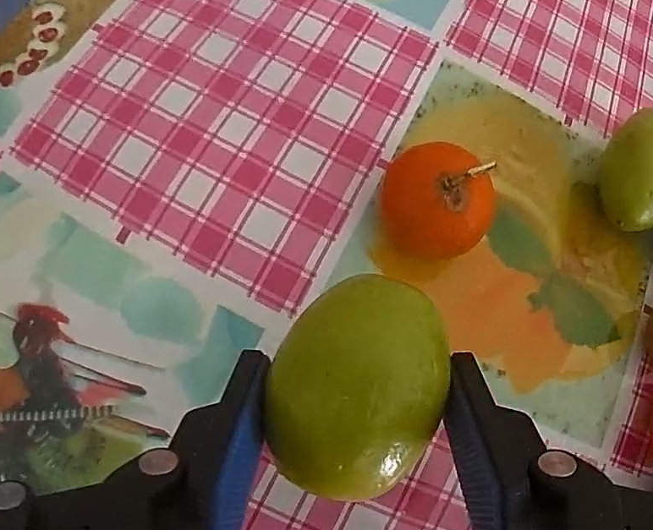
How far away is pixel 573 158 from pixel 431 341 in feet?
0.40

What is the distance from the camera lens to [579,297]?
0.17 m

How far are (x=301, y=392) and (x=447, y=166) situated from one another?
8.0 centimetres

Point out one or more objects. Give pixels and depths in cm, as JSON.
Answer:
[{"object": "large green fruit", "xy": [354, 395], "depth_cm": 9.5}, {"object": "smaller green fruit", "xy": [647, 168], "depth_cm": 15.2}, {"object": "mandarin", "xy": [436, 199], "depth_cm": 14.1}]

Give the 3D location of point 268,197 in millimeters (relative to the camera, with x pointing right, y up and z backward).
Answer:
(-19, 21, -165)

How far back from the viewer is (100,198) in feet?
0.52

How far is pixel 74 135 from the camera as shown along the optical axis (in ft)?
0.54

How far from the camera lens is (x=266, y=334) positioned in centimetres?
15.4

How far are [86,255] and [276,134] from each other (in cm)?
7.5

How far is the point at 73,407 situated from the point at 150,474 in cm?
8.6

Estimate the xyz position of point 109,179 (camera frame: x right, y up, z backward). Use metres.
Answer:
(-0.073, 0.027, -0.161)

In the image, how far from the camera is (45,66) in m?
0.17

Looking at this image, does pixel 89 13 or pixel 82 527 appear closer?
pixel 82 527

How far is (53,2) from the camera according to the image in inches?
6.98

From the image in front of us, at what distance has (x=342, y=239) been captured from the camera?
0.538 ft

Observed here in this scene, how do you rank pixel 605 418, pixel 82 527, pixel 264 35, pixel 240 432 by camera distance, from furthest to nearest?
pixel 264 35 > pixel 605 418 > pixel 240 432 > pixel 82 527

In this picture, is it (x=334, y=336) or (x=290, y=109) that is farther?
(x=290, y=109)

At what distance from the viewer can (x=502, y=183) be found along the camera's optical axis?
176mm
